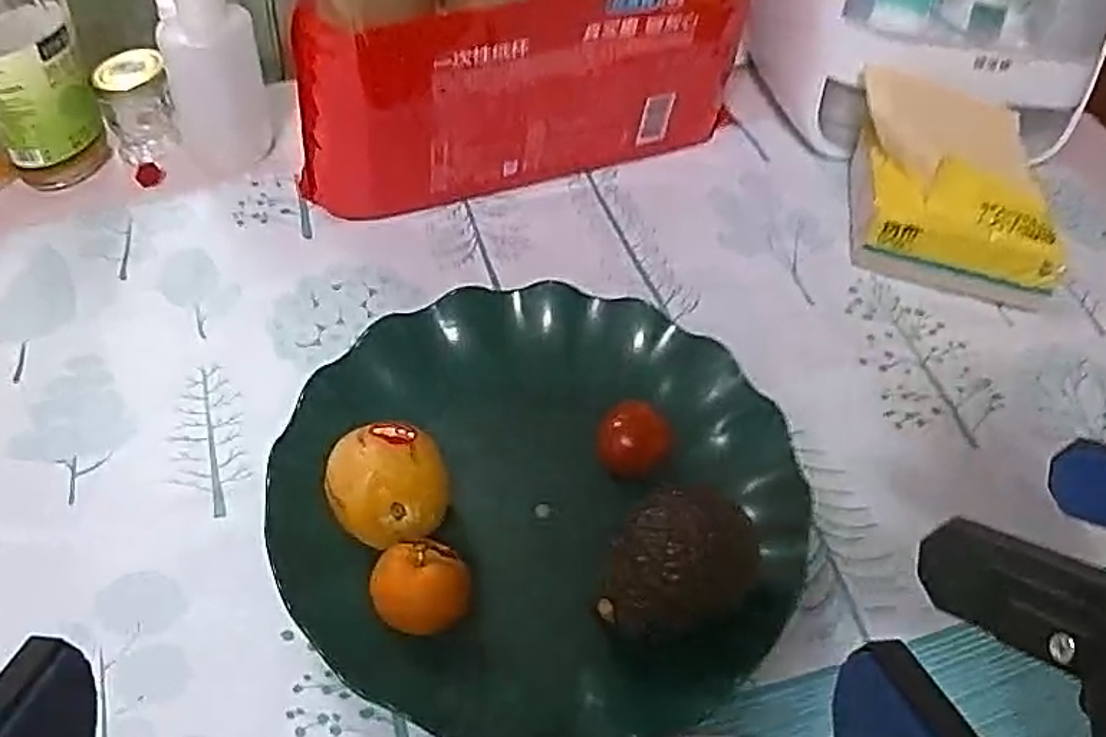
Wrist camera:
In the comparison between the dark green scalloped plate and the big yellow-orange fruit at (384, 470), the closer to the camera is the big yellow-orange fruit.
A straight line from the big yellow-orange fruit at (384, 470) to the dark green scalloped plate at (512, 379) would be 110 millimeters long.
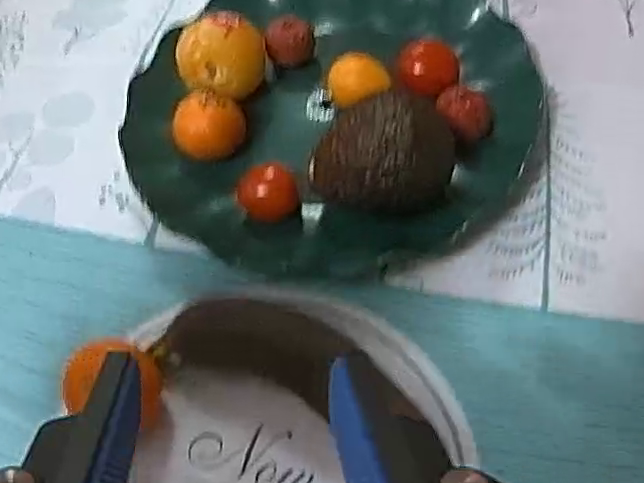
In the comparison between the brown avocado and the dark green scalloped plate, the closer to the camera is the brown avocado.
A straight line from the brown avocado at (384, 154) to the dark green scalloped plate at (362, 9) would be 166 millimeters long.
